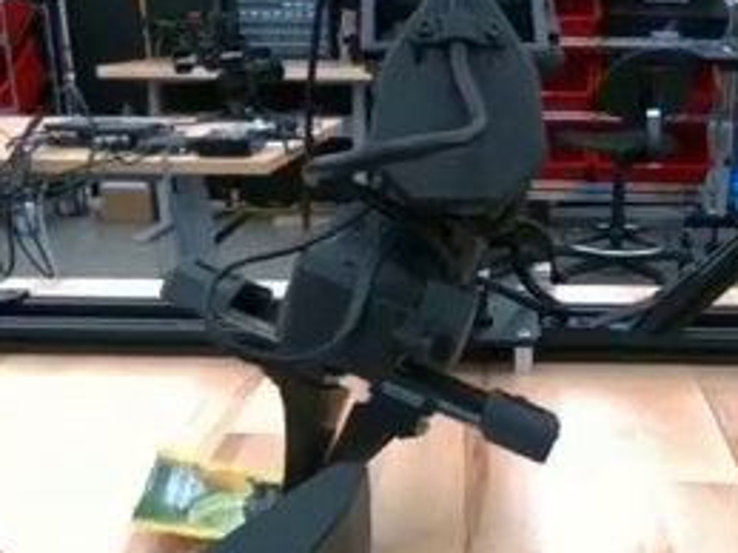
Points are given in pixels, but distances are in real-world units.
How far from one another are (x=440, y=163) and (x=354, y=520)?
240 millimetres

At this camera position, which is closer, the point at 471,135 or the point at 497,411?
the point at 471,135

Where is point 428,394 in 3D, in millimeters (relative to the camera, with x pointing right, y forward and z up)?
(26, 389, -51)

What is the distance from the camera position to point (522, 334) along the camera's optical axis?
603mm

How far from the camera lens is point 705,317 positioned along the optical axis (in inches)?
24.68

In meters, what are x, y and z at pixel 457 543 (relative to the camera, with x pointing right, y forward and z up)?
(0.040, 0.402, -0.119)

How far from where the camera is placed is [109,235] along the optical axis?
3851 millimetres

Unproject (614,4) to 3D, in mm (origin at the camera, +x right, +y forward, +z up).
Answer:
(1000, 3727, 1096)

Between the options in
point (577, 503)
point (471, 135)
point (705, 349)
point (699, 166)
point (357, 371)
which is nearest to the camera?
point (471, 135)

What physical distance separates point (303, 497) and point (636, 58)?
11.985 ft

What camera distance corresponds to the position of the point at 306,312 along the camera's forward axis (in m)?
0.350

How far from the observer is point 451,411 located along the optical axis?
387 mm

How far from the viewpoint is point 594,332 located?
605mm

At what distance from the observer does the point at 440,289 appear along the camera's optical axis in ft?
1.170

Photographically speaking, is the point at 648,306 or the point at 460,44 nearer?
the point at 460,44

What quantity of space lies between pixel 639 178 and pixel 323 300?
3486 mm

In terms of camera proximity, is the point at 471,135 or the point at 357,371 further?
the point at 357,371

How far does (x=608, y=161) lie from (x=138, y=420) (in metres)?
3.329

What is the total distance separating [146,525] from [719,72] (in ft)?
11.553

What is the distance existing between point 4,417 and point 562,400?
12.91 inches

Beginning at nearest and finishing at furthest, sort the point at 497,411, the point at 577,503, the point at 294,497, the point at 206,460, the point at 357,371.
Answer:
the point at 294,497 < the point at 357,371 < the point at 497,411 < the point at 577,503 < the point at 206,460

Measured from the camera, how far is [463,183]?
1.056 feet

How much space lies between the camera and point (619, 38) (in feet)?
12.166
